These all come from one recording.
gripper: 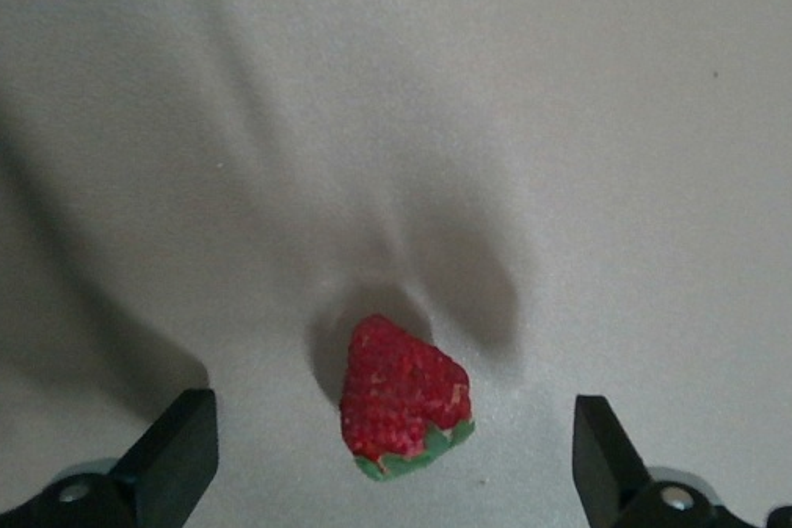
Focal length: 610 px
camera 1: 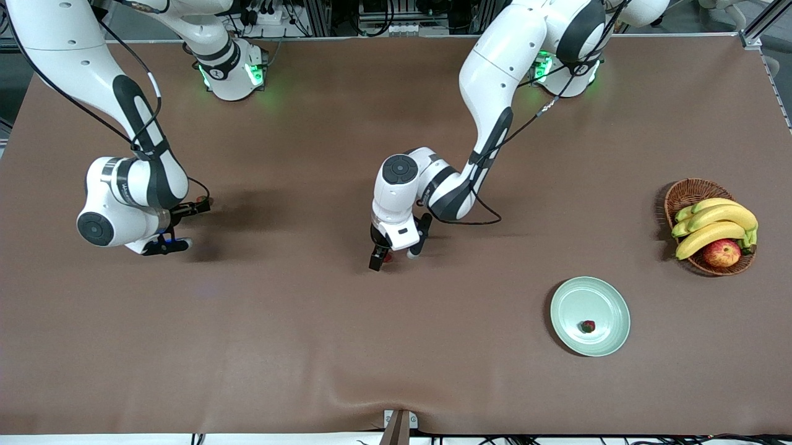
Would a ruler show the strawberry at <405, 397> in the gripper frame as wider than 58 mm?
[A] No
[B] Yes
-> A
